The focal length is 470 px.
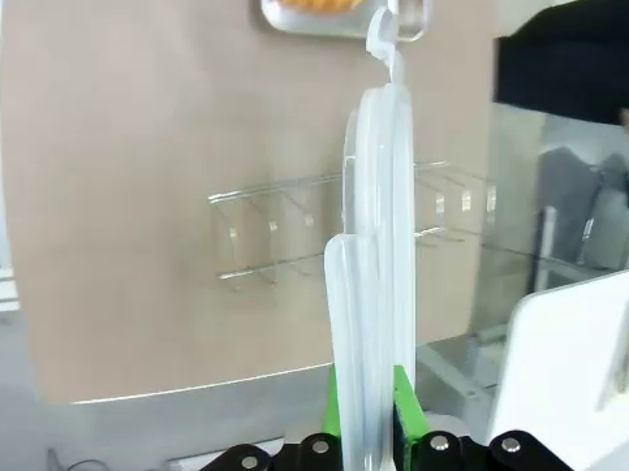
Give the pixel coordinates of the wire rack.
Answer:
(275, 238)

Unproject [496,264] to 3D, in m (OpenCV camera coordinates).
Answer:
(0.756, 0.119, 1.853)

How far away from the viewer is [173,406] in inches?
55.94

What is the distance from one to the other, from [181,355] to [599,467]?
53.98 inches

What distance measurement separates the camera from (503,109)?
1.692 m

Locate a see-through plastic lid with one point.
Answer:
(373, 251)

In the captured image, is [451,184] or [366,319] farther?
[451,184]

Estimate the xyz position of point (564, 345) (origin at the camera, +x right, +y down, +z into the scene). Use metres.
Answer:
(0.485, 0.212, 0.808)

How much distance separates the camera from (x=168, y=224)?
1.577ft

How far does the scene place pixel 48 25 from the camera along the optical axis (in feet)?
1.261

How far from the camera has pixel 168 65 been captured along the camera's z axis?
44.0cm

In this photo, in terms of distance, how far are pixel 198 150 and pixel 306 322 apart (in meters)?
0.243

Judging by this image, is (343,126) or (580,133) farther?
(580,133)

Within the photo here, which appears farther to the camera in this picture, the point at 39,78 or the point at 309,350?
the point at 309,350

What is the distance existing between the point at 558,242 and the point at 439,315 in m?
1.634

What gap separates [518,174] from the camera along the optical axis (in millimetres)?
1792

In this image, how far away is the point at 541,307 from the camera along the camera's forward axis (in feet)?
2.441

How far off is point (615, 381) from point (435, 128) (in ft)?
2.796

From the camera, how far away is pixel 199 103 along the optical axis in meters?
0.462
